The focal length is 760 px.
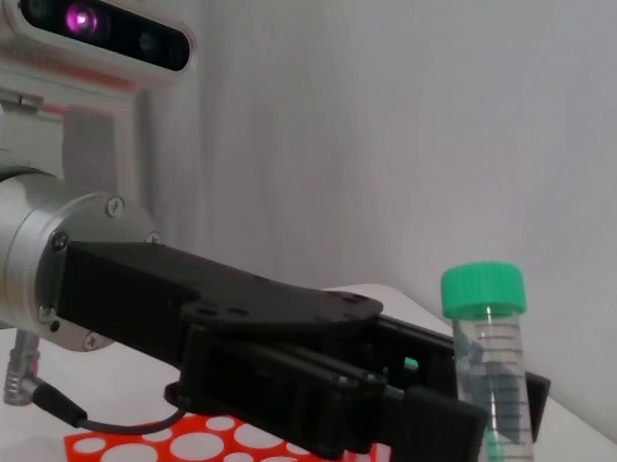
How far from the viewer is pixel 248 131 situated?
3.457 feet

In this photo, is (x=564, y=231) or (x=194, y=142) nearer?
(x=564, y=231)

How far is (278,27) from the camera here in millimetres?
949

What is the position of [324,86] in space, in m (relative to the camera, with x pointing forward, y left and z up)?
(0.869, -0.018, 0.164)

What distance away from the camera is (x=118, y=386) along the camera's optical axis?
559mm

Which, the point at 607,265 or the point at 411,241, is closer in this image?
the point at 607,265

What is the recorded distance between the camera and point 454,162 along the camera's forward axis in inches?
26.89

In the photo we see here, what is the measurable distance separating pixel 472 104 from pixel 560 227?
0.140m

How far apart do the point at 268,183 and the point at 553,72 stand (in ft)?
1.642

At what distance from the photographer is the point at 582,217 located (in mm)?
562

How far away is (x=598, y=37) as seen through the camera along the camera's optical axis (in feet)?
1.758

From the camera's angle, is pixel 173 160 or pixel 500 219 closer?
pixel 500 219

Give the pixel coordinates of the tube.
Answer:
(497, 402)

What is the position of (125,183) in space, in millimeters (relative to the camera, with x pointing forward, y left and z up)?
(1425, 338, 88)

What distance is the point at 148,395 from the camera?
551 mm

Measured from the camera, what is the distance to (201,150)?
1.218 meters

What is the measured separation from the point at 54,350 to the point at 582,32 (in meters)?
0.462

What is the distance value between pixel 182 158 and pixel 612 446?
91.2 cm
